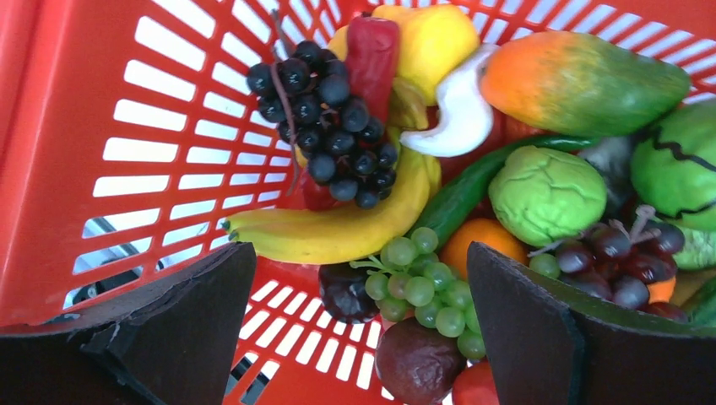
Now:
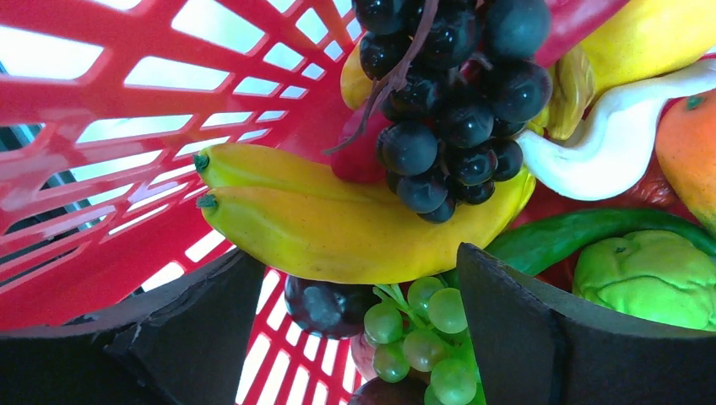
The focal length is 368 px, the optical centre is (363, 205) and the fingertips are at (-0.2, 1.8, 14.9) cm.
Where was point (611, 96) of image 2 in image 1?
[437, 91]
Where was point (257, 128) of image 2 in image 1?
[266, 203]
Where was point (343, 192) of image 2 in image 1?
[315, 216]
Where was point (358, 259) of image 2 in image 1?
[331, 242]
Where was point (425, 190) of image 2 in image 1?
[341, 185]
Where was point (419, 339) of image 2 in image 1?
[395, 280]
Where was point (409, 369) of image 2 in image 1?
[404, 307]
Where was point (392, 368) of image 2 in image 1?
[393, 311]
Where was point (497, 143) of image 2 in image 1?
[376, 146]
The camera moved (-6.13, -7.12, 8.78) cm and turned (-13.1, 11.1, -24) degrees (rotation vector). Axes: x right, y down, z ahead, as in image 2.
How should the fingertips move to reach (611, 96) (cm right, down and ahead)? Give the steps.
In image 1: (437, 91)
Lens distortion: small
Without the rotation = (437, 91) rotated by (13.1, -11.1, 24) degrees = (430, 27)
Shift in x = 430 - 611 = -181 px
Pixels from centre = 430 - 363 = 67 px
Depth = (focal length · move right - pixels from centre · move ahead) / shift = (368 · (-6.13) - 67 · 8.78) / (-181) = (-2255.84 - 588.26) / (-181) = -2844.1 / (-181) = 15.7 cm
Right of the camera ≈ 10.8 cm
Down from the camera ≈ -4.7 cm
From the fingertips = (right, down, depth) - fingertips = (10.8, -4.7, 15.7) - (-0.2, 1.8, 14.9) = (11.0, -6.5, 0.8) cm
Between the fingers? no
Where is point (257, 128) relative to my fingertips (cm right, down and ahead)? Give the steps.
In image 1: (266, 203)
Lens distortion: small
Without the rotation = (266, 203) rotated by (13.1, -11.1, 24) degrees = (210, 56)
Shift in y = 56 - 128 = -72 px
Pixels from centre = 56 - 205 = -149 px
Depth = (focal length · move down - pixels from centre · move ahead) / shift = (368 · (-7.12) - (-149) · 8.78) / (-72) = (-2620.16 - (-1308.22)) / (-72) = -1311.94 / (-72) = 18.2 cm
Right of the camera = (x - centre x) · depth / focal length = (257 - 363) · 18.2 / 368 = -5.2 cm
Down from the camera = (y - centre y) · depth / focal length = (128 - 205) · 18.2 / 368 = -3.8 cm
From the fingertips = (right, down, depth) - fingertips = (-5.2, -3.8, 18.2) - (-0.2, 1.8, 14.9) = (-5.0, -5.6, 3.3) cm
Between the fingers? no
